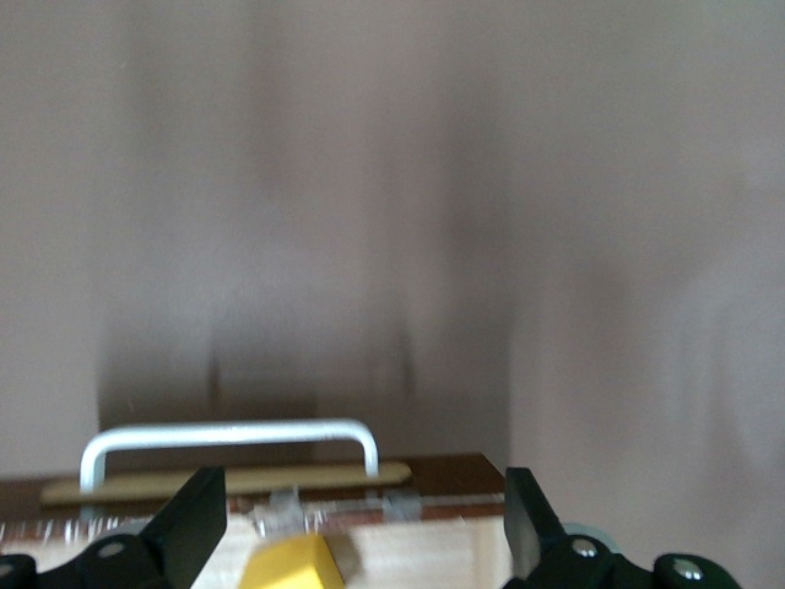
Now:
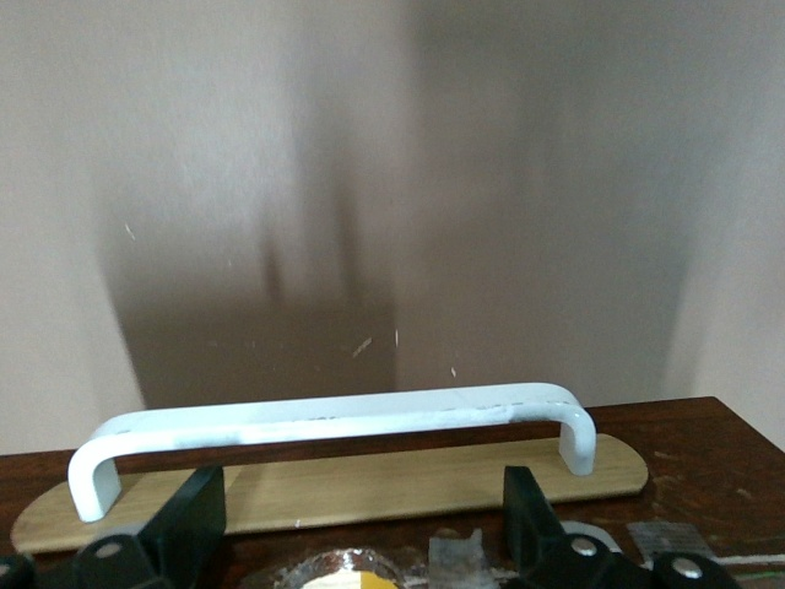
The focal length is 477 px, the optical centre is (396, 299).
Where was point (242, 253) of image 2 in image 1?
[204, 419]
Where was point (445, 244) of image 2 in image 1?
[342, 419]
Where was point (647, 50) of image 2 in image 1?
[462, 308]
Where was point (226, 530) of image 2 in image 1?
moved
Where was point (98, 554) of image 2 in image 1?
on the gripper
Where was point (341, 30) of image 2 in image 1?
[282, 291]
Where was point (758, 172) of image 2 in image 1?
[545, 380]
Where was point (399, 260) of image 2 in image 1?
hidden
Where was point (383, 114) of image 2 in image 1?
[304, 337]
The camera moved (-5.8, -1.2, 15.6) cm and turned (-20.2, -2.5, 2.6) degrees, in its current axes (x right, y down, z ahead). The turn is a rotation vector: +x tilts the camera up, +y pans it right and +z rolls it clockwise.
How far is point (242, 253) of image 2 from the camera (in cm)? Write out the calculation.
Same point in image 1: (204, 419)
Lens distortion: small
Corrected for the turn = (204, 419) rotated by (20.2, 2.5, -2.6) degrees = (234, 255)
Shift in x = 234 - 242 = -8 px, too small to triangulate
Depth: about 27.6 cm
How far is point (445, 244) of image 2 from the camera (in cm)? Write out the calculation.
Same point in image 1: (342, 419)
Lens distortion: small
Corrected for the turn = (342, 419) rotated by (20.2, 2.5, -2.6) degrees = (366, 250)
Shift in x = 366 - 445 = -79 px
Pixels from centre = 366 - 396 = -30 px
Depth = (focal length * move right - pixels from centre * move ahead) / shift = (477 * (-5.8) - (-30) * 15.6) / (-79) = (-2766.6 - (-468)) / (-79) = -2298.6 / (-79) = 29.1 cm
